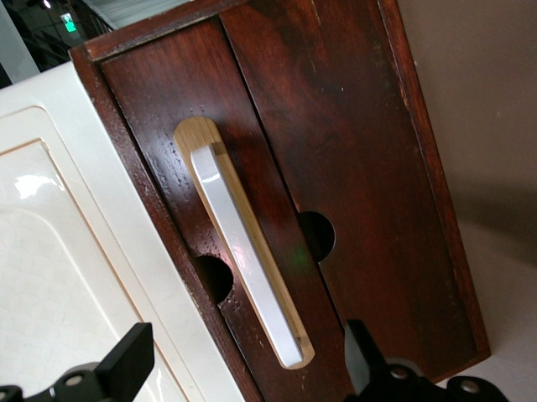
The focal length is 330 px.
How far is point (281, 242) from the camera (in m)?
0.24
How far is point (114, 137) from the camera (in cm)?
21.3
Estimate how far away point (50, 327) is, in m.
0.24
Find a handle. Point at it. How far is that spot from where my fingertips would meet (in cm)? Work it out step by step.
Where the fingertips would meet: pixel (246, 309), depth ≈ 16.3 cm
Handle: pixel (242, 250), depth ≈ 20.3 cm
Forward = object depth - fingertip depth = 20.3 - 16.3 = 4.0 cm
Right of the fingertips ≈ -0.5 cm
Down from the fingertips ≈ -2.4 cm
Distance = √(forward² + right² + down²) = √(4.0² + (-0.5)² + (-2.4)²) = 4.7 cm
